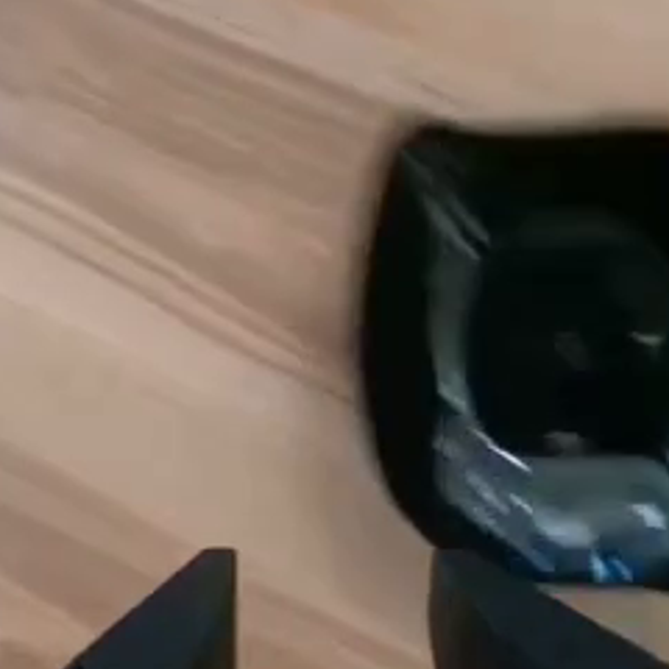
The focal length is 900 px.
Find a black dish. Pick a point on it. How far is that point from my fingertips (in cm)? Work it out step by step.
Where the fingertips would meet: pixel (347, 579), depth ≈ 10.9 cm
Black dish: pixel (592, 358), depth ≈ 17.5 cm
Ahead = object depth - fingertip depth = 17.5 - 10.9 = 6.6 cm
Right of the fingertips ≈ 5.4 cm
Down from the fingertips ≈ -3.2 cm
Straight-line distance = √(ahead² + right² + down²) = √(6.6² + 5.4² + (-3.2)²) = 9.1 cm
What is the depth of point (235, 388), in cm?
21.7
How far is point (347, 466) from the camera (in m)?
0.213
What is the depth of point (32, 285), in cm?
22.6
